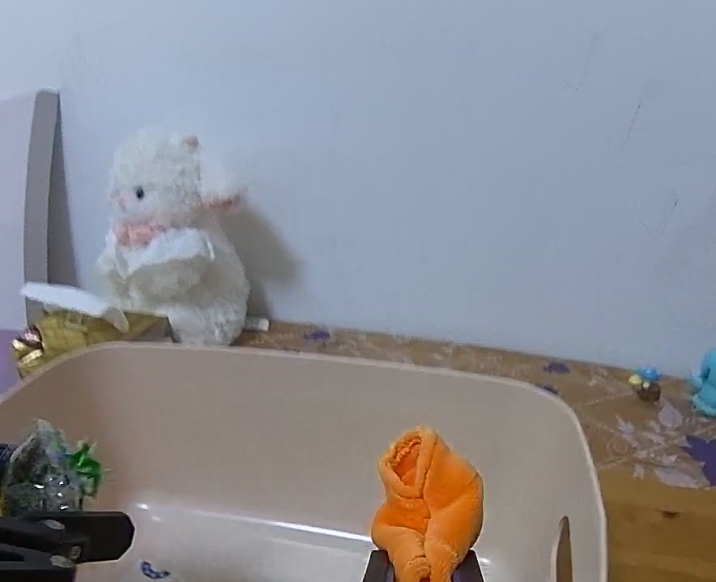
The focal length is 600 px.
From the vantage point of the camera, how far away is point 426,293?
0.611 meters

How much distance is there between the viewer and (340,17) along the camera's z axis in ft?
1.790

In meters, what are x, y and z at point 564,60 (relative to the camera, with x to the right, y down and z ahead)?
(0.177, -0.217, 0.500)

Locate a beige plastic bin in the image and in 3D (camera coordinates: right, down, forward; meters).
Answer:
(283, 378), at (-0.041, 0.046, 0.323)

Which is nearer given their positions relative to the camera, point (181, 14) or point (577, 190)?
point (577, 190)

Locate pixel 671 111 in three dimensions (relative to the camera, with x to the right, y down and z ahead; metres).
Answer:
(0.273, -0.177, 0.482)

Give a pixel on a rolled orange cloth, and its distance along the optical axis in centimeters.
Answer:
[428,507], 12.4 centimeters

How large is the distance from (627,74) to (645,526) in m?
0.386

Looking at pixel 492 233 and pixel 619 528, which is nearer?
pixel 619 528

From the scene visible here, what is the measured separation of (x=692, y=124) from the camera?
0.480 metres

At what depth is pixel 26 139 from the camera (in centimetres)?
62.9

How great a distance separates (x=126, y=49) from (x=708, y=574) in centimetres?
73.1

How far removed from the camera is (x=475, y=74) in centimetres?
52.8

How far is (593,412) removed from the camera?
1.577 ft

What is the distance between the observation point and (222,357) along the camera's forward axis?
327 mm

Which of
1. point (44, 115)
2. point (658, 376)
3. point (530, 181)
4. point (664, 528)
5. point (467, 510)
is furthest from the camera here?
point (44, 115)

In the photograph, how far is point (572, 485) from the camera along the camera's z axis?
240 mm

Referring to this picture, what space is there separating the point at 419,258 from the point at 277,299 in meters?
0.167

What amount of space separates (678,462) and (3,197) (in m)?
0.764
